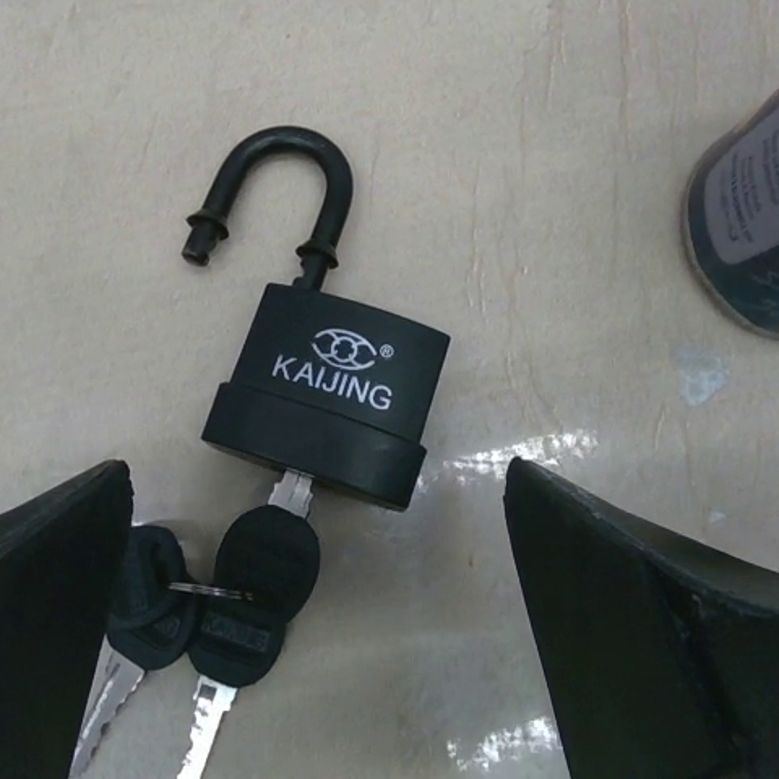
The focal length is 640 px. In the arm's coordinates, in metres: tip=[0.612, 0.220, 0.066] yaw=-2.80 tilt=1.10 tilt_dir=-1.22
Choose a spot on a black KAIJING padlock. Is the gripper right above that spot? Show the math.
Black KAIJING padlock: at (327, 398)
Spot straight below the gripper: (317, 478)
Error right in the picture ≈ 0.003 m
Error up in the picture ≈ 0.019 m
Picture right, in the arm's axes = (cos(yaw), sin(yaw)) = (cos(-2.80), sin(-2.80)) = (-0.942, -0.335)
Picture up, in the arm's axes = (-sin(yaw), cos(yaw)) = (0.335, -0.942)
Move = error right × picture right + error up × picture up = 0.003 × (-0.942, -0.335) + 0.019 × (0.335, -0.942) = (0.004, -0.019) m
Target = tip + move = (0.612, 0.220) + (0.004, -0.019) = (0.616, 0.201) m
Distance to move = √(0.004² + (-0.019)²) = 0.019 m
Lined up (within 0.02 m)? 0.019 < 0.02, so yes
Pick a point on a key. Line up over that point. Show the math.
Key: at (270, 560)
Spot straight below the gripper: (317, 478)
Error right in the picture ≈ -0.012 m
Error up in the picture ≈ -0.020 m
Picture right, in the arm's axes = (cos(yaw), sin(yaw)) = (cos(-2.80), sin(-2.80)) = (-0.942, -0.335)
Picture up, in the arm's axes = (-sin(yaw), cos(yaw)) = (0.335, -0.942)
Move = error right × picture right + error up × picture up = -0.012 × (-0.942, -0.335) + (-0.020) × (0.335, -0.942) = (0.005, 0.023) m
Target = tip + move = (0.612, 0.220) + (0.005, 0.023) = (0.617, 0.243) m
Distance to move = √(0.005² + 0.023²) = 0.024 m
Already lined up (within 0.02 m)? 0.024 ≥ 0.02, so no
